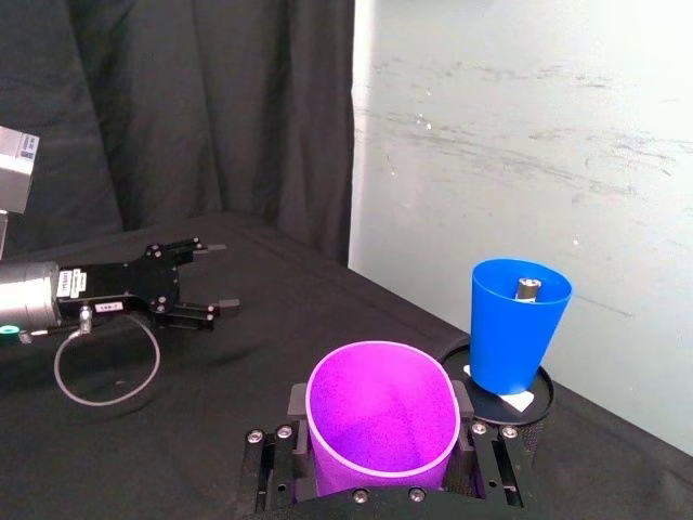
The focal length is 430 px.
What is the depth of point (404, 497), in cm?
10.2
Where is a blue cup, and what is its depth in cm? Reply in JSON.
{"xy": [519, 337], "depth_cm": 26.8}
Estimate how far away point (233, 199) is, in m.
0.911
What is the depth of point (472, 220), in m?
0.824
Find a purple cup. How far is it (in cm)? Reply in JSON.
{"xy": [379, 416], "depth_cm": 16.8}
